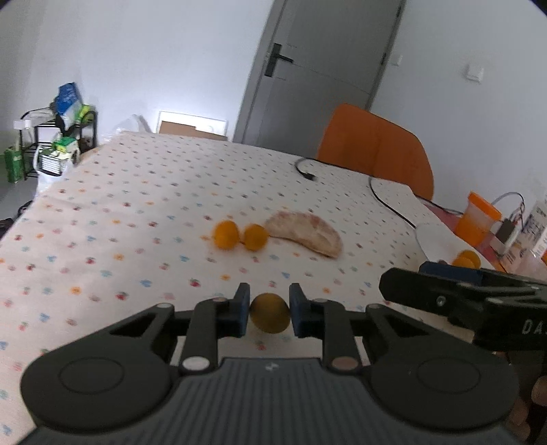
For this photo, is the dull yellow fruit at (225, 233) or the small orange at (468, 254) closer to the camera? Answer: The dull yellow fruit.
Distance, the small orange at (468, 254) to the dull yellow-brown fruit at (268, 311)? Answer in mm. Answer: 349 mm.
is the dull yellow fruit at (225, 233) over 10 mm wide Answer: Yes.
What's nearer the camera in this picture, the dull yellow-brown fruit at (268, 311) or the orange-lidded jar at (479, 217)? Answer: The dull yellow-brown fruit.
